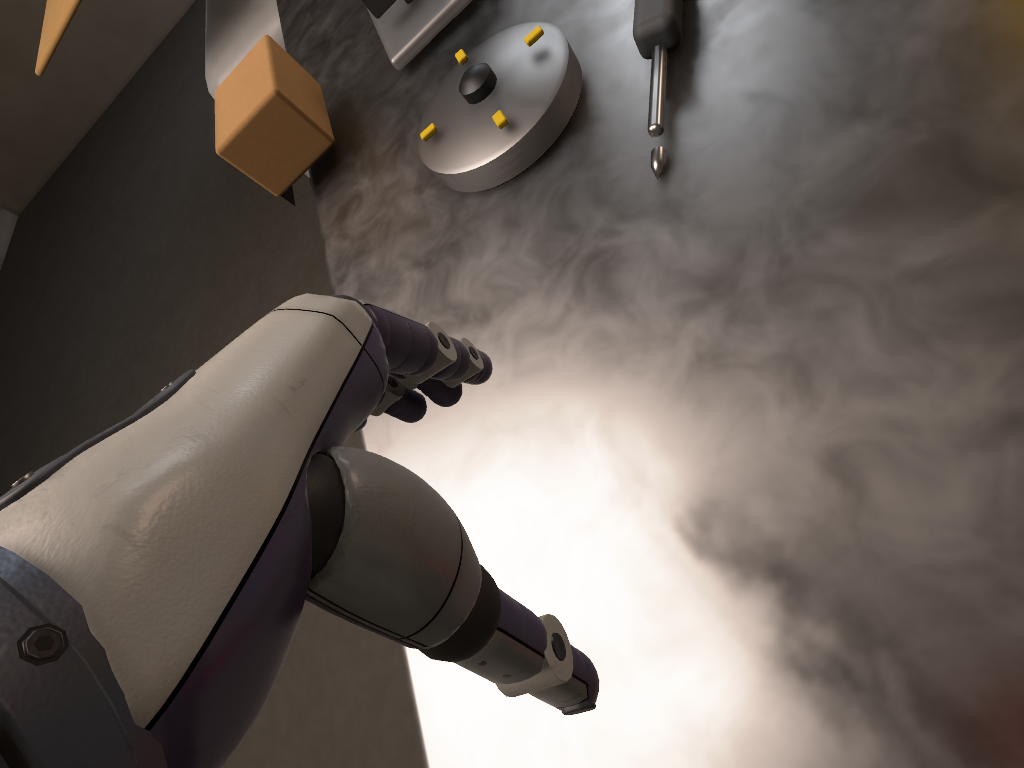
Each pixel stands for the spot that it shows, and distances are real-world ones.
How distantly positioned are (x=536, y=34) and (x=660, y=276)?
0.275 m

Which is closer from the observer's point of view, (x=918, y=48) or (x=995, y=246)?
(x=995, y=246)

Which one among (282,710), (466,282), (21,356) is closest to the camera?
(466,282)

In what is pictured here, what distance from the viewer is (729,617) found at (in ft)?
0.954

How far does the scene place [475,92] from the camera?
504 mm

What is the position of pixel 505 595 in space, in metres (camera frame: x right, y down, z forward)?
(-0.002, 0.052, 0.133)

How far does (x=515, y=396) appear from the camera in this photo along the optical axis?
1.382 ft

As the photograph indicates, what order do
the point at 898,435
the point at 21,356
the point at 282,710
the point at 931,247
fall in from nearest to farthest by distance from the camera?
the point at 898,435 < the point at 931,247 < the point at 282,710 < the point at 21,356

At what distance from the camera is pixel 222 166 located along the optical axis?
338.0 cm

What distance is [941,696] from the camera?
0.777ft

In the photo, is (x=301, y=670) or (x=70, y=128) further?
(x=70, y=128)

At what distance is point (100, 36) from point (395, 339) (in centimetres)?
752.8

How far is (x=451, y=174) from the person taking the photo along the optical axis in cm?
51.6

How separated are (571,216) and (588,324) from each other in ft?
0.354

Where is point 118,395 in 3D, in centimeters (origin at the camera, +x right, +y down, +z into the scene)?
(-215.7, 6.3, 298.4)

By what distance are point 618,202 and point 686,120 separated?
0.081 m

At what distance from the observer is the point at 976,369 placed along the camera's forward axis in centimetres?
27.1

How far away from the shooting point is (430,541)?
10.3cm

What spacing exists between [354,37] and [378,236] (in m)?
0.446

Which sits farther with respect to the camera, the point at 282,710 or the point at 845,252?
the point at 282,710

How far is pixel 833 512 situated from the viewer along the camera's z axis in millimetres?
282

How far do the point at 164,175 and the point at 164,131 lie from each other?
2.334ft

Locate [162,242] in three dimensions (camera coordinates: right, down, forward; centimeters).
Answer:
(-223.1, -90.3, 347.4)
